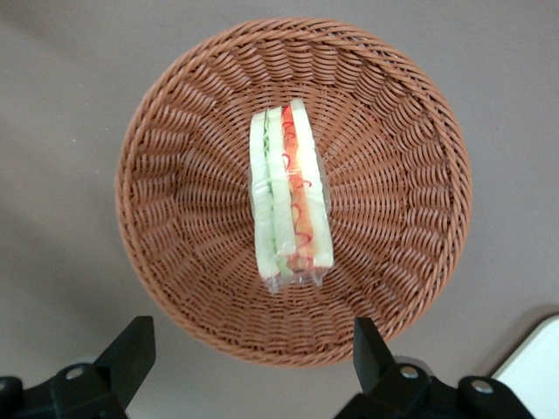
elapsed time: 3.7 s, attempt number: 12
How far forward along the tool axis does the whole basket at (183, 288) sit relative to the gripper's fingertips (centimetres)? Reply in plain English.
Along the tool axis, the whole basket at (183, 288) sits beyond the tool tip by 15.0 centimetres.

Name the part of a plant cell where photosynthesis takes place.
The chloroplast

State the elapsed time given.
The elapsed time is 3.7 s.

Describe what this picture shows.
A wrapped sandwich lies in a round wicker basket on a grey surface, with two black gripper fingers at the bottom and part of a white object at the lower right.

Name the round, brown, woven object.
A wicker basket

